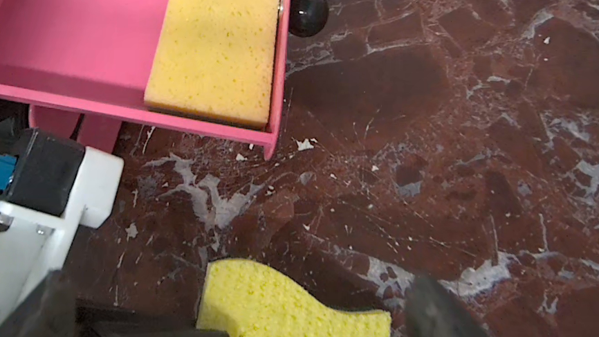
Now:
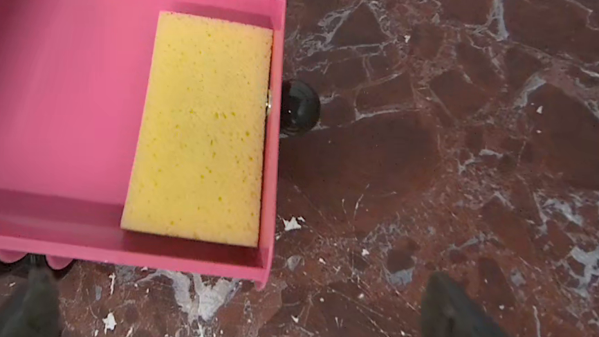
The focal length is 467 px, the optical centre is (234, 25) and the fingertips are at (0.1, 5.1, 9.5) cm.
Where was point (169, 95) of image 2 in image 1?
out of view
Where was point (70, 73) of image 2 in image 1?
out of view
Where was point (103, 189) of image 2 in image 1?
[129, 76]
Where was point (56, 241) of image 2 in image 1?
[86, 100]
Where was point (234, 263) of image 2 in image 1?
[246, 130]
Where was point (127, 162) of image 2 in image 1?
[151, 53]
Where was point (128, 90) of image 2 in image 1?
out of view
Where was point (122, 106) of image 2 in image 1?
[148, 9]
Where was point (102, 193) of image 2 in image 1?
[128, 78]
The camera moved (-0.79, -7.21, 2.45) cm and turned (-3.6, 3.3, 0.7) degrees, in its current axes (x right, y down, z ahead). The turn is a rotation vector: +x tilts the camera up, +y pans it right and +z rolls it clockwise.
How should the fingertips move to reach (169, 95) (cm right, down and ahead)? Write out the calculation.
In image 1: out of view, so can't triangulate
Depth ≈ 26.3 cm
Right of the camera ≈ -3.7 cm
Down from the camera ≈ 3.6 cm
From the fingertips = (right, down, depth) − fingertips = (-3.7, 3.6, 26.3) − (0.1, 5.1, 9.5) = (-3.8, -1.5, 16.8) cm
If I closed now, would that point be between the fingertips? no
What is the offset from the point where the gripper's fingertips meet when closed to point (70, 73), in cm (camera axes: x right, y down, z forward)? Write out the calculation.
In image 1: out of view, so can't triangulate
Depth ≈ 28.2 cm
Right of the camera ≈ -9.9 cm
Down from the camera ≈ 2.7 cm
From the fingertips = (right, down, depth) − fingertips = (-9.9, 2.7, 28.2) − (0.1, 5.1, 9.5) = (-10.0, -2.4, 18.7) cm
If I closed now, would that point be between the fingertips? no
